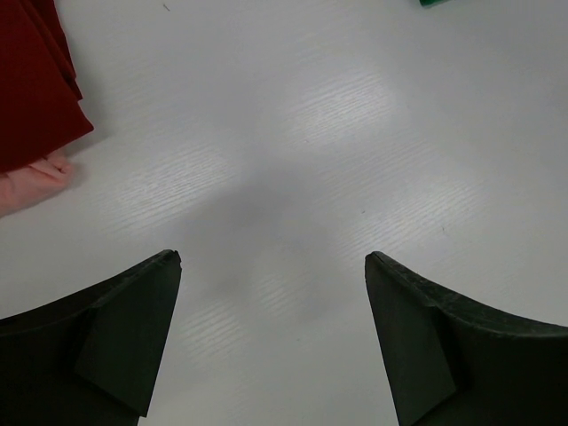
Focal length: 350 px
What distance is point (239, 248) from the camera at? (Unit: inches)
Looks like 11.3 in.

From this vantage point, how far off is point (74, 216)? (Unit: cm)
I'd say 26.2 cm.

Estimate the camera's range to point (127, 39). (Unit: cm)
26.2 cm or so.

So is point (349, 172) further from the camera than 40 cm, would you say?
No

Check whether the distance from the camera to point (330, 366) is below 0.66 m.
Yes

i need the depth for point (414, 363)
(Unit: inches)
The depth is 3.7 in.

